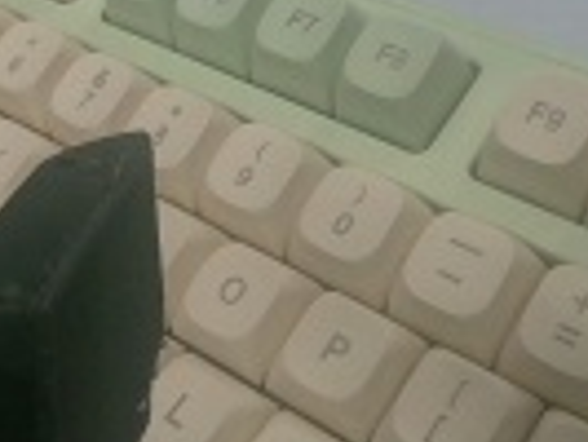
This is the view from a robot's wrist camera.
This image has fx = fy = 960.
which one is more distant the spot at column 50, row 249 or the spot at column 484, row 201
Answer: the spot at column 484, row 201
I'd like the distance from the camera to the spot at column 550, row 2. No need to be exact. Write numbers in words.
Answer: eight inches
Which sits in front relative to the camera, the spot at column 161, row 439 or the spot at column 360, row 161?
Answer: the spot at column 161, row 439
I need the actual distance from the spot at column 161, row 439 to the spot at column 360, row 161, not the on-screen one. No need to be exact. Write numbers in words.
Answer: two inches
